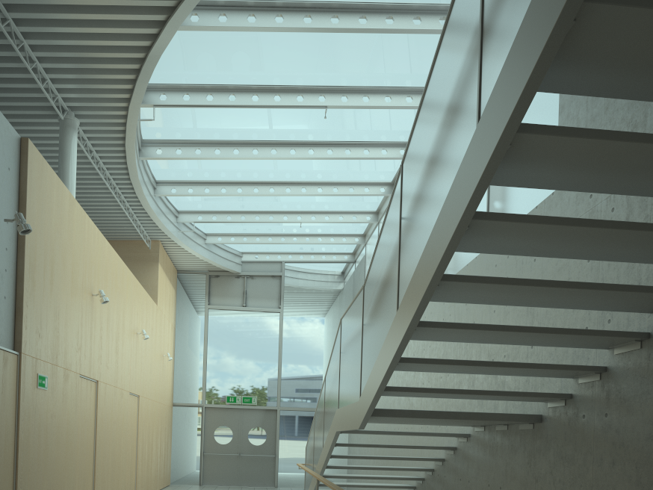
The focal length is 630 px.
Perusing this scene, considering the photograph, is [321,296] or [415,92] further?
[321,296]

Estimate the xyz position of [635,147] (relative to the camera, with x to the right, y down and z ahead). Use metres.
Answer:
(1.20, -0.35, 2.70)

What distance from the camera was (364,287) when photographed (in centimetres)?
564

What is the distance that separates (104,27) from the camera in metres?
7.14

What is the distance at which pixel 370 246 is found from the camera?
1545 centimetres

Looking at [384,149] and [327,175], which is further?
[327,175]

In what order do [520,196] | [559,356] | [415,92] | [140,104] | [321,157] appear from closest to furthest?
[559,356], [520,196], [140,104], [415,92], [321,157]

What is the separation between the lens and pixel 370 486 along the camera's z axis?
8.99 meters

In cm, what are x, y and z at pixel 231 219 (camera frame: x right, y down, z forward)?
(-203, -49, 1428)

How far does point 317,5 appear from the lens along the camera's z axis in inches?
309

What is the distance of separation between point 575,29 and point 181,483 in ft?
51.3

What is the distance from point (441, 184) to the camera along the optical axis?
3400 millimetres

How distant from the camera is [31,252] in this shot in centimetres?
651

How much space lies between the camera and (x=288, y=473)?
1602cm

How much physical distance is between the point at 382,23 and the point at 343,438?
442 inches

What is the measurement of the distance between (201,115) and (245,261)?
25.4 ft

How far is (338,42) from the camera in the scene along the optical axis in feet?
28.0

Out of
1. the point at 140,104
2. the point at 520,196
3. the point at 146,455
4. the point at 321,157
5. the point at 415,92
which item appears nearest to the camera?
the point at 520,196

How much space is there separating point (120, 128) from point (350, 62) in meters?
3.12

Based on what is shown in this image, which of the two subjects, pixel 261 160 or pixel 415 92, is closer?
pixel 415 92

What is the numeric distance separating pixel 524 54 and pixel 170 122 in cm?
847

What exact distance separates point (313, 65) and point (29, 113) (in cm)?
359

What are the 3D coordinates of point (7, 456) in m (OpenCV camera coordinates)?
(-2.96, 1.88, 5.55)
